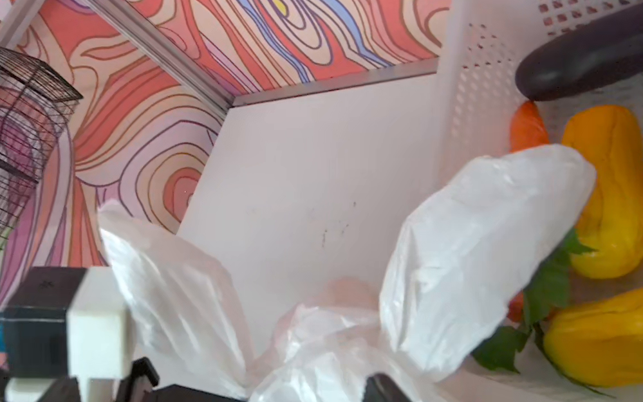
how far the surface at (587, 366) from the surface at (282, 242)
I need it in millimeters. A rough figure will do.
331 mm.
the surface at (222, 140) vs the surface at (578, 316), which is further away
The surface at (222, 140).
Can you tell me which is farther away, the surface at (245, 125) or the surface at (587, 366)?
The surface at (245, 125).
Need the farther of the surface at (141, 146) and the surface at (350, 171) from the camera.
The surface at (141, 146).
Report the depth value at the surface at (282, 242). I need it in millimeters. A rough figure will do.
568 mm.
